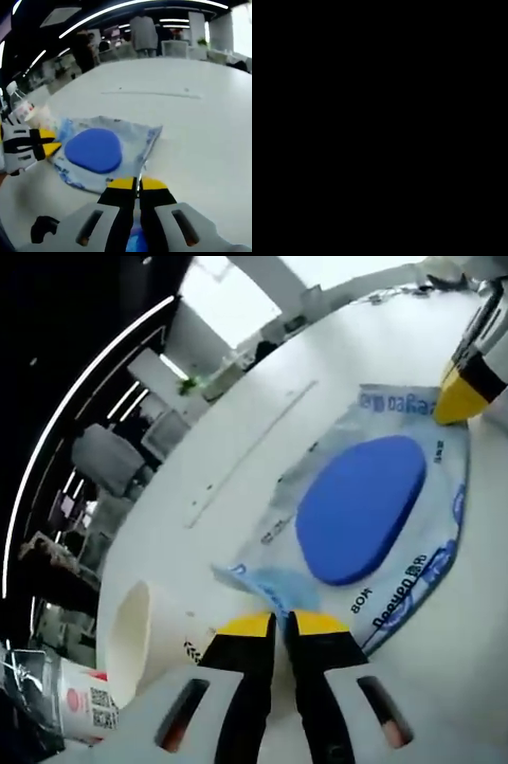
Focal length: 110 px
Estimate the depth separation of the surface at (142,36) relative to the table at pixel (225,116). Roughly is fine. Answer in a sentence.
=> How much farther the surface at (142,36) is than the table at pixel (225,116) from the camera: 121 centimetres.
the surface at (113,159) further from lens than the surface at (209,204)
=> Yes
closest to cam between the surface at (116,184) and the surface at (181,70)? Answer in a sentence.
=> From the camera's viewpoint, the closer of the surface at (116,184) and the surface at (181,70) is the surface at (116,184).
Next, the distance between the table at pixel (225,116) and the surface at (116,184). Roughly is fine. Answer in a sentence.
=> The distance of the table at pixel (225,116) from the surface at (116,184) is about 23 centimetres.
